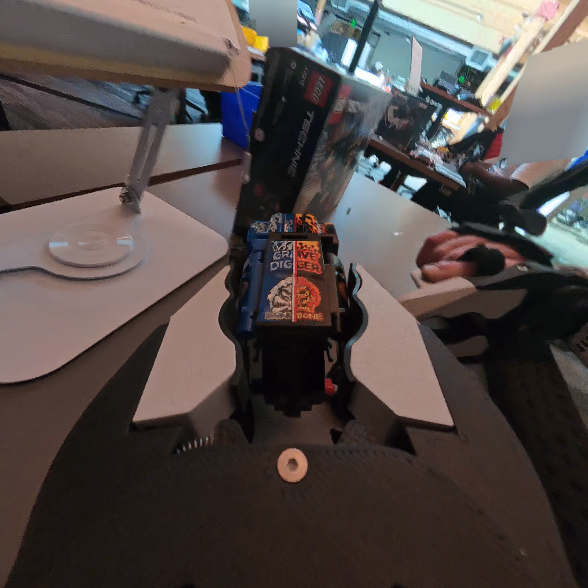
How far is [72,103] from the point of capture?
6.674 feet

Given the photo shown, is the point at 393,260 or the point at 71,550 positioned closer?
the point at 71,550

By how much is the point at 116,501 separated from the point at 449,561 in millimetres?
57

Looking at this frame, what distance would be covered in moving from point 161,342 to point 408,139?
1891mm

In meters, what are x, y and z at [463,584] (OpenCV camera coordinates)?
(0.025, 0.043, 0.036)

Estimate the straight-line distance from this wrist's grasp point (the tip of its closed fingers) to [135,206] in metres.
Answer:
0.233

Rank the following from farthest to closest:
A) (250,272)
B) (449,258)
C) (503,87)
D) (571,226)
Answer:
(503,87) → (571,226) → (449,258) → (250,272)

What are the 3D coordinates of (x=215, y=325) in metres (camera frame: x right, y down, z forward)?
(-0.029, 0.012, 0.090)

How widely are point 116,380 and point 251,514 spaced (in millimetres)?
53

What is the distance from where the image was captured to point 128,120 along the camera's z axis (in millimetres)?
2147

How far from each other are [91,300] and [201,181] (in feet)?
0.887

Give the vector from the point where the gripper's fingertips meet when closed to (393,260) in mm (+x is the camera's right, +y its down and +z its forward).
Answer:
(170, -42, 270)

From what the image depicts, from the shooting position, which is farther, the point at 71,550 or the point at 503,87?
the point at 503,87

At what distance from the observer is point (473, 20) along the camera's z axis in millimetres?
4293

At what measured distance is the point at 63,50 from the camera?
4.47 inches

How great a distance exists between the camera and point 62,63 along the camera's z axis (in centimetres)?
11.7

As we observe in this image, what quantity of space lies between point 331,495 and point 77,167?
44.1 cm

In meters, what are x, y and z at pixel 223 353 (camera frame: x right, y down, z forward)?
(-0.022, 0.019, 0.079)

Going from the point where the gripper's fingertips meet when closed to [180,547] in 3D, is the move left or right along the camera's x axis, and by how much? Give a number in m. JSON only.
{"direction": "left", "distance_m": 0.018}

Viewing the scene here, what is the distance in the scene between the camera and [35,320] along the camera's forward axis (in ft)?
0.578

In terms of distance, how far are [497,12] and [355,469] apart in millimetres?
7123

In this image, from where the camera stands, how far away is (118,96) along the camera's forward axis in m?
2.437

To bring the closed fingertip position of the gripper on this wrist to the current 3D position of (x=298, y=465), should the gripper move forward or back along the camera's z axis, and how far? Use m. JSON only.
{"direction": "back", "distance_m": 0.101}

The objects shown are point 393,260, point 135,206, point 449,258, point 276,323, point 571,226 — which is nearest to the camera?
point 276,323

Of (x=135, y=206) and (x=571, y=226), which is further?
(x=571, y=226)

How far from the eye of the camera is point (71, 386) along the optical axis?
0.160 meters

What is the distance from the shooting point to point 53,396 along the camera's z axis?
6.05 inches
